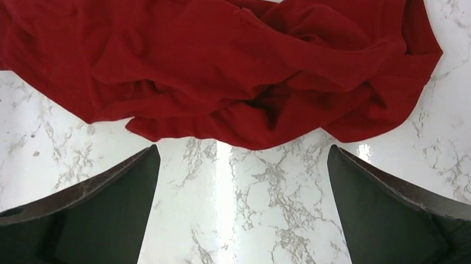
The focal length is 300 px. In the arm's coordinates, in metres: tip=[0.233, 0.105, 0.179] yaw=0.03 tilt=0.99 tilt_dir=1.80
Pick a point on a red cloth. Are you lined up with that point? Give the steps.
Red cloth: pixel (198, 62)
Where the gripper would land if lowered vertically: (290, 147)
Gap right in the image ≈ -0.085 m
Gap up in the image ≈ 0.085 m
Image right, in the arm's axes = (cos(yaw), sin(yaw)) = (cos(0.03), sin(0.03)) = (1.000, 0.030)
Image up, in the arm's axes = (-sin(yaw), cos(yaw)) = (-0.030, 1.000)
Move = gap right · image right + gap up · image up = -0.085 · (1.000, 0.030) + 0.085 · (-0.030, 1.000) = (-0.088, 0.082) m
Goal = tip + move = (0.233, 0.105) + (-0.088, 0.082) = (0.145, 0.187) m
Distance to move = √((-0.088)² + 0.082²) = 0.120 m
Lined up (within 0.02 m)? 0.120 ≥ 0.02, so no
